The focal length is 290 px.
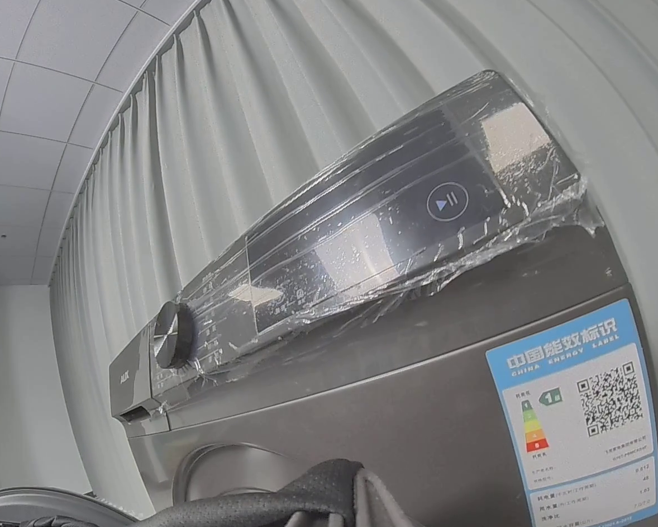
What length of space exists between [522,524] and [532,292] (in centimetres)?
11.7

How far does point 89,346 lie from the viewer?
194.7 centimetres

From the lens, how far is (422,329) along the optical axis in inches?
5.09

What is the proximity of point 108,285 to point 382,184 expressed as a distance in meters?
2.122

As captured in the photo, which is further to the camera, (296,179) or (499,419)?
(296,179)

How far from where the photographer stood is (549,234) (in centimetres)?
10.3

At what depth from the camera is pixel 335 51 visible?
884mm

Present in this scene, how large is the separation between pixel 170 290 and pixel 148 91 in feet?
4.940

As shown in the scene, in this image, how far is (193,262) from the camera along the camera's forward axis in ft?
3.642

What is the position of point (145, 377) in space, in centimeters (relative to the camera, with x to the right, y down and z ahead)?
(-21.3, 12.2, 28.4)

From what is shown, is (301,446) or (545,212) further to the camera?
(301,446)

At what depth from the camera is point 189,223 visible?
115.7 cm

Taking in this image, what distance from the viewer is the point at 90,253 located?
2.004 m

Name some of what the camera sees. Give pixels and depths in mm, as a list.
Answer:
- energy label [581,420]: 86 mm

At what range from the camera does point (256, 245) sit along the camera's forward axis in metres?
0.201

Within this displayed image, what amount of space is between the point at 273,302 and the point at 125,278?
168.4 cm

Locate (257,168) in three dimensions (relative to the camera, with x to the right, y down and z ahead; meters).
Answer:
(-0.254, -0.346, 1.032)

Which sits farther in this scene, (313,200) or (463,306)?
(313,200)
